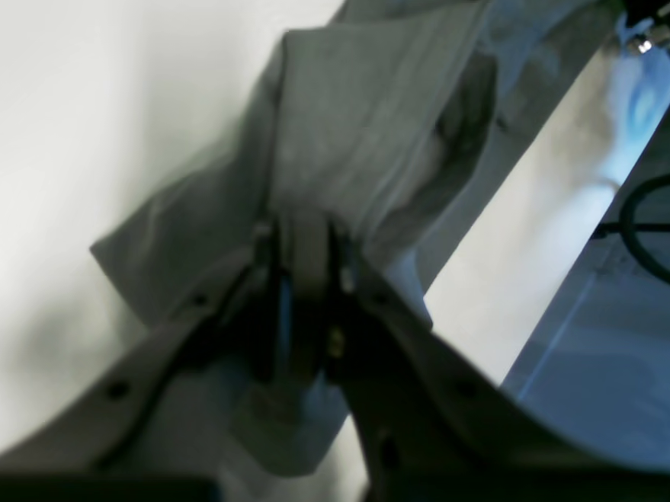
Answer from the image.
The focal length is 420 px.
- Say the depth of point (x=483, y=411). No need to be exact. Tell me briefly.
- About 6cm from the camera.
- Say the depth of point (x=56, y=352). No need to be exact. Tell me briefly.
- About 14cm from the camera.
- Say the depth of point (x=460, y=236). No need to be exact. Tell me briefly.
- About 24cm from the camera.
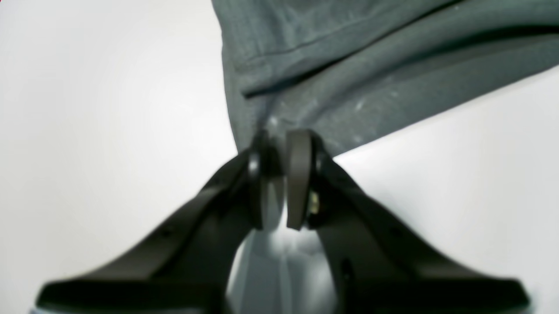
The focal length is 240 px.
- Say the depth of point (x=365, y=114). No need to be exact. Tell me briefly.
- About 12cm from the camera.
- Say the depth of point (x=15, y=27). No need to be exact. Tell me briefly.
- About 17cm from the camera.
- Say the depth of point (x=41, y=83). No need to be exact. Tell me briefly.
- About 16cm from the camera.
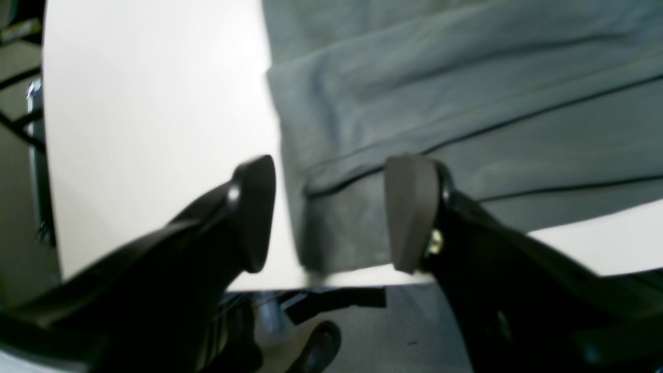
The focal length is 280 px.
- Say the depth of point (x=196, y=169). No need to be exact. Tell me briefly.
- About 19cm from the camera.
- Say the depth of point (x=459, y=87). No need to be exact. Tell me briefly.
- About 14cm from the camera.
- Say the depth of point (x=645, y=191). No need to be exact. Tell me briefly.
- About 12cm from the camera.
